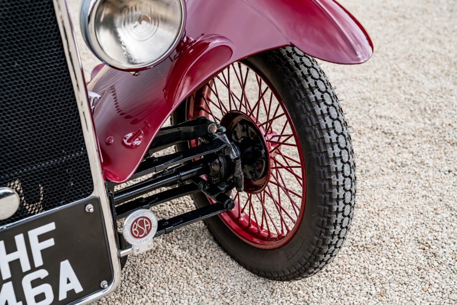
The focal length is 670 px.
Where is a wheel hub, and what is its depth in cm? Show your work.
Location: (250, 148)
Edge pixels: (237, 111), (262, 189)
Size in the image = sqrt((262 - 237)**2 + (189 - 111)**2) = 82 px
True size ~ 21.6 cm
Depth = focal length * true size / size in the image = 670 * 21.6 / 82 = 176.5 cm
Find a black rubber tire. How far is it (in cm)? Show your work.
Location: (318, 165)
Edge pixels: (296, 279), (307, 55)
Size in the image = sqrt((307 - 296)**2 + (279 - 55)**2) = 224 px
True size ~ 53.2 cm
Depth = focal length * true size / size in the image = 670 * 53.2 / 224 = 159.1 cm
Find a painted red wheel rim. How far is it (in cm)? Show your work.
Location: (282, 154)
Edge pixels: (233, 64), (282, 245)
Size in the image = sqrt((282 - 233)**2 + (245 - 64)**2) = 188 px
True size ~ 54.7 cm
Depth = focal length * true size / size in the image = 670 * 54.7 / 188 = 194.9 cm
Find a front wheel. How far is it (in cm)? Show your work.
Location: (281, 164)
Edge pixels: (265, 52), (298, 277)
Size in the image = sqrt((298 - 265)**2 + (277 - 52)**2) = 227 px
True size ~ 58.9 cm
Depth = focal length * true size / size in the image = 670 * 58.9 / 227 = 173.8 cm
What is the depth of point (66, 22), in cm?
129.9
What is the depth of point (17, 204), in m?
1.364
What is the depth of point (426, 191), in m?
2.159
